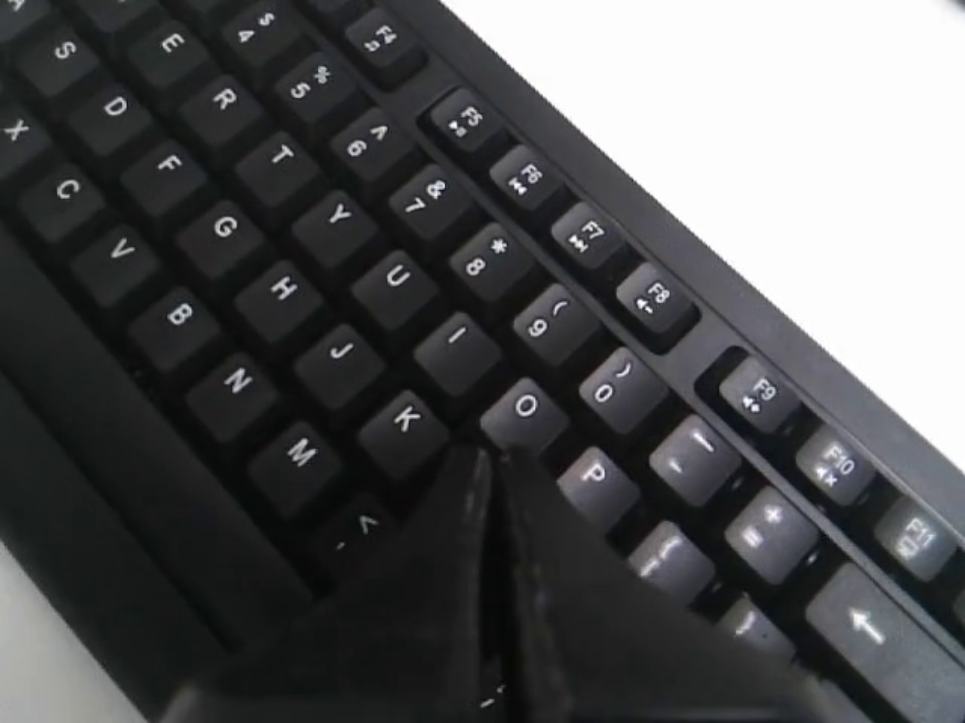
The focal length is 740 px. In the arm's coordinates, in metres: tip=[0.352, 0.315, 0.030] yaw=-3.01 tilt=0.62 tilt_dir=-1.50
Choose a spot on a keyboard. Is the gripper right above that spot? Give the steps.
Keyboard: at (312, 252)
Spot straight below the gripper: (481, 538)
Gap right in the picture ≈ -0.037 m
Gap up in the picture ≈ 0.058 m
Picture right, in the arm's axes = (cos(yaw), sin(yaw)) = (cos(-3.01), sin(-3.01)) = (-0.991, -0.131)
Picture up, in the arm's axes = (-sin(yaw), cos(yaw)) = (0.131, -0.991)
Move = gap right * picture right + gap up * picture up = -0.037 * (-0.991, -0.131) + 0.058 * (0.131, -0.991) = (0.044, -0.053) m
New position = tip + move = (0.352, 0.315) + (0.044, -0.053) = (0.396, 0.262) m
Length of the move = sqrt(0.044^2 + (-0.053)^2) = 0.069 m
Lined up (within 0.02 m)? 0.069 >= 0.02, so no
